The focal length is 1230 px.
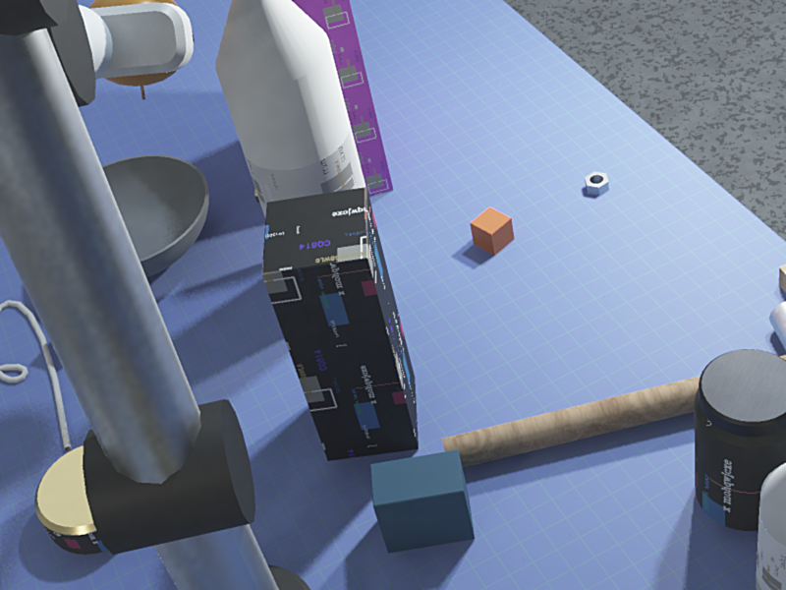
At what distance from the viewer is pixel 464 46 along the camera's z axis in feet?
4.258

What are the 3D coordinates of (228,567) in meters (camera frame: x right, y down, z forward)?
(-0.097, 0.161, 0.726)

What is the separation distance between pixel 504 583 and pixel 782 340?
285 millimetres

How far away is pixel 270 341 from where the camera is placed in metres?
1.042

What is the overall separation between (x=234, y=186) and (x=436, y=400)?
14.06 inches

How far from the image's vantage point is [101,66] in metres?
0.711

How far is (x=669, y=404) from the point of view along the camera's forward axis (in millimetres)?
895

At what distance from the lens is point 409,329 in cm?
102.3

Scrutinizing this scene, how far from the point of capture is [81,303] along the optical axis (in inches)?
23.07

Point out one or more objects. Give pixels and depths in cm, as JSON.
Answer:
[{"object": "nut", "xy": [593, 184], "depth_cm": 109.4}, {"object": "jar", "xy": [739, 434], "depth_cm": 76.1}]

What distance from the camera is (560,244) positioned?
1062mm

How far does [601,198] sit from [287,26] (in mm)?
350

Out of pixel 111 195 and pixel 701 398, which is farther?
pixel 701 398

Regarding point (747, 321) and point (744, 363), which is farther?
point (747, 321)

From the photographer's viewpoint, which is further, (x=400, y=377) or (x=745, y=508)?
(x=400, y=377)

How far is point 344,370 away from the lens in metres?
0.867

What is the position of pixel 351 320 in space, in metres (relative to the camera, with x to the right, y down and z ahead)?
(-0.028, 0.017, 0.831)

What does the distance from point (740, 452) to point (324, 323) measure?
0.283m
